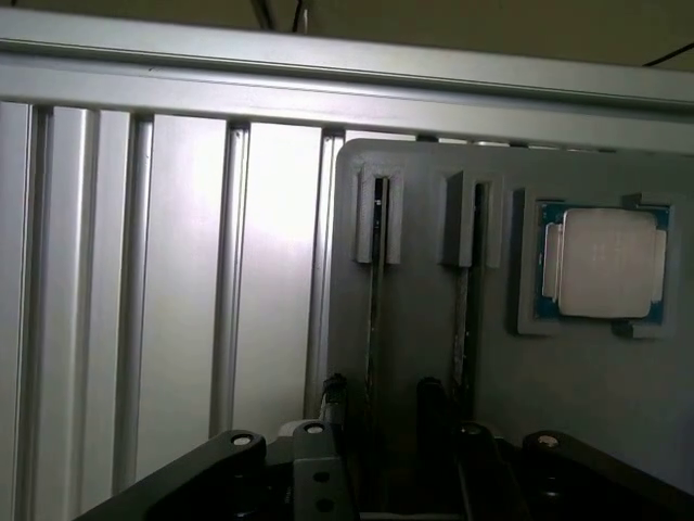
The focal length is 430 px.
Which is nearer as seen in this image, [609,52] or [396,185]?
[396,185]

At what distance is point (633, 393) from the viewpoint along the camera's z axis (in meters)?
0.178

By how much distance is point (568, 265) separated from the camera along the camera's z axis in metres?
0.162

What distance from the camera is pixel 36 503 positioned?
7.02 inches

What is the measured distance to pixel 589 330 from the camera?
0.577 ft

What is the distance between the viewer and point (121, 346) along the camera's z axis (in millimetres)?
180

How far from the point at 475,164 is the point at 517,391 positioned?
94 mm

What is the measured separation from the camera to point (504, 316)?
0.568ft

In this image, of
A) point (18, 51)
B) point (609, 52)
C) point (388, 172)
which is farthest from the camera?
point (609, 52)

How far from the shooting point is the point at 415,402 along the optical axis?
0.172m

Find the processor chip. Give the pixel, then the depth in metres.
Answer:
(604, 264), 0.162 metres

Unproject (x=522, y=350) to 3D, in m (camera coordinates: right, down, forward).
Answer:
(0.072, 0.035, 0.174)

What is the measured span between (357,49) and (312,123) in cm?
3.6

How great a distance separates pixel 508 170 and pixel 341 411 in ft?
0.372

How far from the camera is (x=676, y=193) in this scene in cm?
16.8

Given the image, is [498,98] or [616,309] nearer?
[616,309]

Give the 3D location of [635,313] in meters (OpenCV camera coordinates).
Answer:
(0.113, 0.019, 0.164)

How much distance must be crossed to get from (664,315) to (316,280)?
14.1cm
